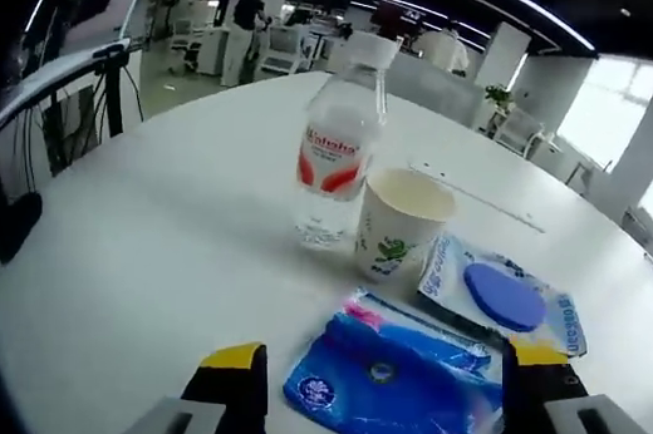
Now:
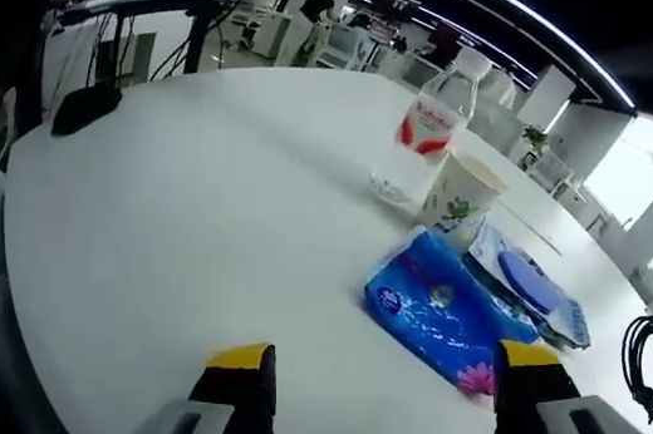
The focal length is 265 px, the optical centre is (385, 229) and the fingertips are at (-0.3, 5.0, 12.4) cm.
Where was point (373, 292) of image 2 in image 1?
[294, 391]
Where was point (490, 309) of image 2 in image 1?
[443, 370]
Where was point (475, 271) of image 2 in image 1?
[432, 311]
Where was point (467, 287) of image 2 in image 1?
[409, 355]
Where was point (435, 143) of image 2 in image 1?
[342, 176]
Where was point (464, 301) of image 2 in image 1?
[409, 370]
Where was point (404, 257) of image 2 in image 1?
[326, 339]
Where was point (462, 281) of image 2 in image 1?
[401, 350]
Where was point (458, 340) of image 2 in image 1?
[409, 418]
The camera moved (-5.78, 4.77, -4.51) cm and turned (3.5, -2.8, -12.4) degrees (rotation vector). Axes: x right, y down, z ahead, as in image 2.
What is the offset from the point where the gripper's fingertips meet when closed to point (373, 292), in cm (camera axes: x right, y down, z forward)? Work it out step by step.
In image 1: (294, 391)
Lens distortion: too large to triangulate
Depth ≈ 17.2 cm
Right of the camera = (x - centre x) · depth / focal length = (373 - 385) · 17.2 / 265 = -0.8 cm
Down from the camera = (y - centre y) · depth / focal length = (292 - 229) · 17.2 / 265 = 4.1 cm
Offset = (right, down, depth) - fingertips = (-0.8, 4.1, 17.2) - (-0.3, 5.0, 12.4) = (-0.5, -0.9, 4.8) cm
Would closing now pinch that exact spot? no
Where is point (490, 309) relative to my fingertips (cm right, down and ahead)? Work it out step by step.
In image 1: (443, 370)
Lens distortion: too large to triangulate
Depth ≈ 18.6 cm
Right of the camera ≈ 8.1 cm
Down from the camera ≈ 6.1 cm
Offset = (right, down, depth) - fingertips = (8.1, 6.1, 18.6) - (-0.3, 5.0, 12.4) = (8.4, 1.1, 6.2) cm
Would closing now pinch that exact spot? no
